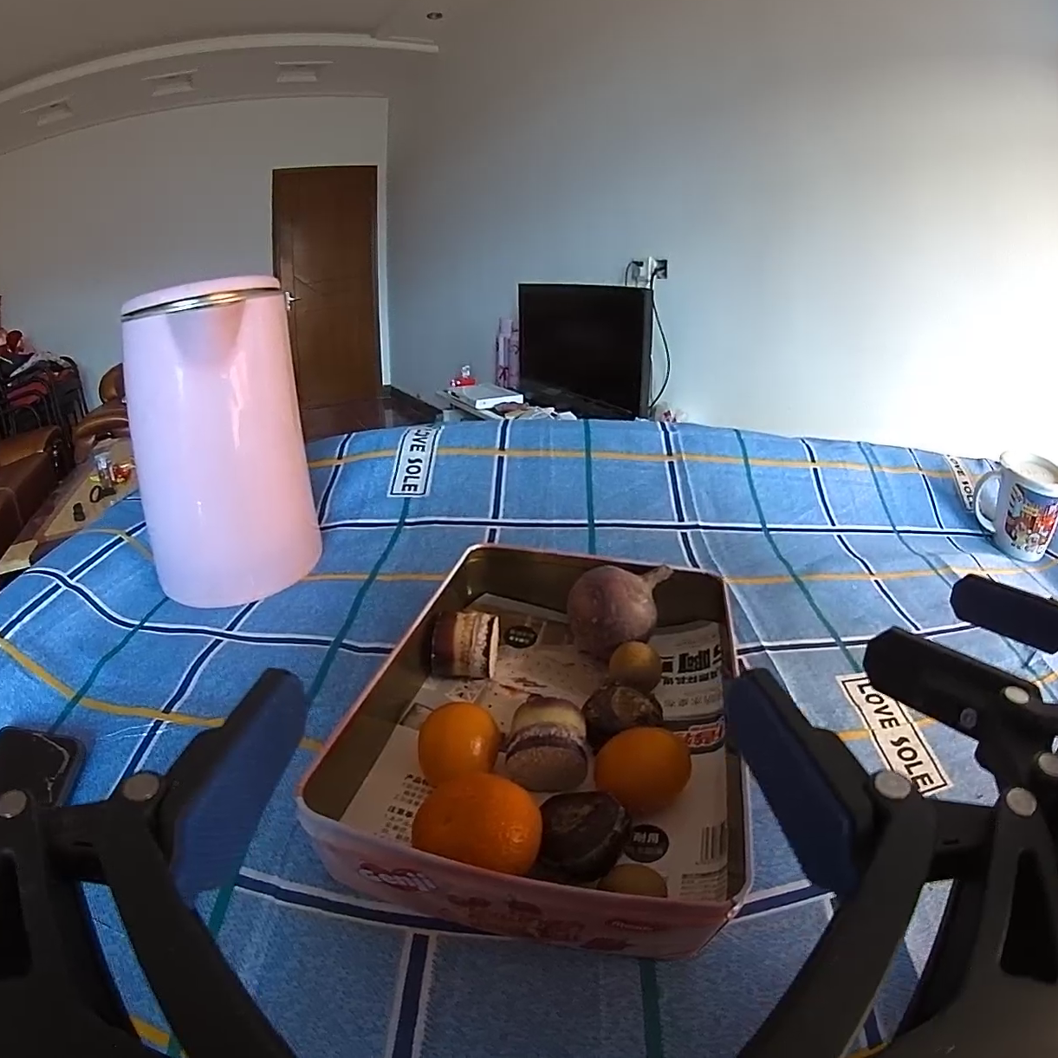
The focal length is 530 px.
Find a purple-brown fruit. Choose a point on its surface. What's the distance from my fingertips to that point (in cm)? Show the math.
Where the fingertips would meet: at (513, 662), depth ~ 13.1 cm
Purple-brown fruit: at (608, 602), depth ~ 26.2 cm
Ahead = object depth - fingertip depth = 26.2 - 13.1 = 13.1 cm
Right of the fingertips ~ 4.7 cm
Down from the fingertips ~ 0.5 cm
Straight-line distance = sqrt(ahead**2 + right**2 + down**2) = sqrt(13.1**2 + 4.7**2 + 0.5**2) = 13.9 cm
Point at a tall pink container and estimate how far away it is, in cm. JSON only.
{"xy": [209, 360], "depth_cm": 26.8}
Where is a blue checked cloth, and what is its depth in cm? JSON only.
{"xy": [834, 543], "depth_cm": 40.7}
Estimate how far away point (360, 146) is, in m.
3.439
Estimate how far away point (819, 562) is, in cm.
37.5
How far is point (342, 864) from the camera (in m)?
0.151
